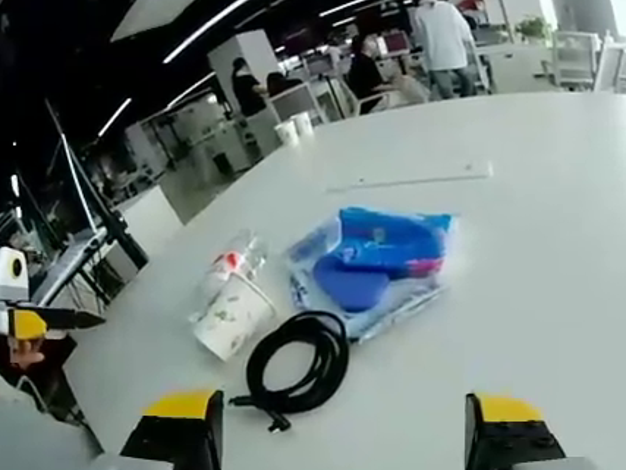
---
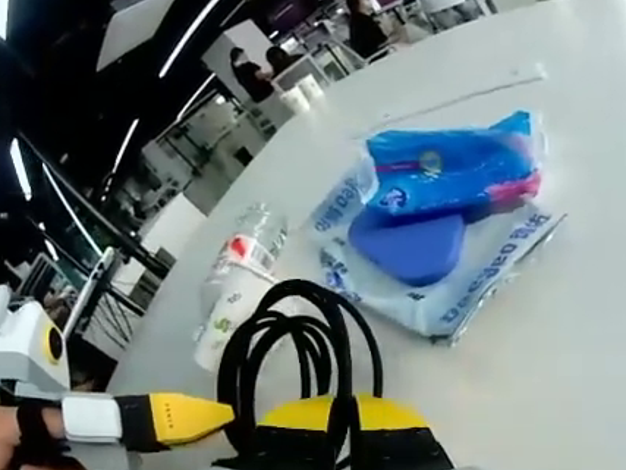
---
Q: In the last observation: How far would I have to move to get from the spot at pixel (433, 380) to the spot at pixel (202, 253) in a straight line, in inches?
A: 20.6 inches.
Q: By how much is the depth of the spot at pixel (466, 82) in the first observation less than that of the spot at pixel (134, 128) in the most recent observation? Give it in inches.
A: 100.6 inches.
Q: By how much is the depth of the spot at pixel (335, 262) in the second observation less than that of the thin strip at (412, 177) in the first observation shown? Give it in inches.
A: 10.3 inches.
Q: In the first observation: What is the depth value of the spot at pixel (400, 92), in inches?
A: 96.2 inches.
